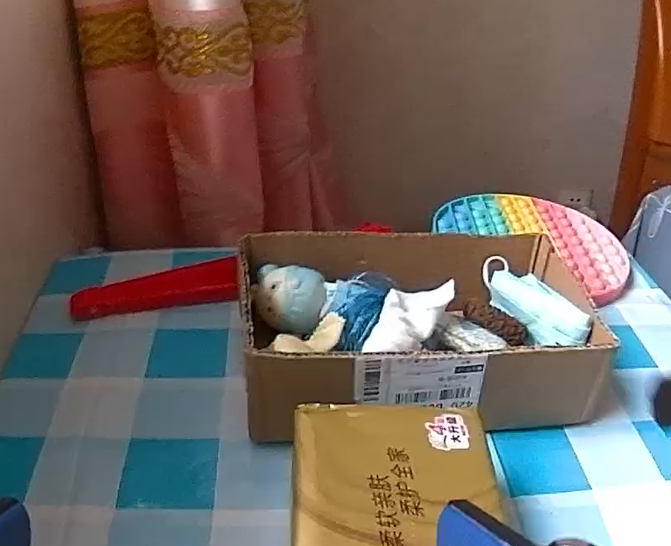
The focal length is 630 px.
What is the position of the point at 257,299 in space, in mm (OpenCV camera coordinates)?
(-53, 18, 424)

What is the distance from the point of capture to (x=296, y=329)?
1.363ft

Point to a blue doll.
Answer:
[300,297]

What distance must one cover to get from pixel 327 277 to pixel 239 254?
0.073 meters

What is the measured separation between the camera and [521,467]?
0.352 meters

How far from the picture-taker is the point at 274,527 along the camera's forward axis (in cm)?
30.7

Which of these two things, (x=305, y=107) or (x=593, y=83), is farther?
(x=593, y=83)

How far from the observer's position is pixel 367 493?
0.256m

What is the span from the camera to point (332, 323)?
396 mm

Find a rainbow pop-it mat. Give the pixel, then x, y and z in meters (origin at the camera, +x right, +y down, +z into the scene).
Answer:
(582, 243), at (0.243, -0.035, 0.586)

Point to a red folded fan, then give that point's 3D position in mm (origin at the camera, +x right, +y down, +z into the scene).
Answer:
[153,292], at (-141, 14, 476)

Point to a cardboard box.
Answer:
(427, 393)

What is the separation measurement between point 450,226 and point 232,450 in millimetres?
331

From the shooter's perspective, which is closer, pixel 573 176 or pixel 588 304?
pixel 588 304

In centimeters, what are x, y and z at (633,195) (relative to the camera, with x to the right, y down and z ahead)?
(59.5, -16.6, 114.6)

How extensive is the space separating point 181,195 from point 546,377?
0.427 m

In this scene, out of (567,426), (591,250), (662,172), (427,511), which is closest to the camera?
(427,511)

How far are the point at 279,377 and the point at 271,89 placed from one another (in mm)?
416

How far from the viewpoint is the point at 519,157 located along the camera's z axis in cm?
126.8

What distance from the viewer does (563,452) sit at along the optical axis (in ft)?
1.193

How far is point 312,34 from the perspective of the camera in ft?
3.576

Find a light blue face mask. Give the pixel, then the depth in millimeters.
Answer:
(536,305), 401 millimeters

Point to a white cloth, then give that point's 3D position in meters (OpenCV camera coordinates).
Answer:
[410, 313], at (0.047, 0.025, 0.389)
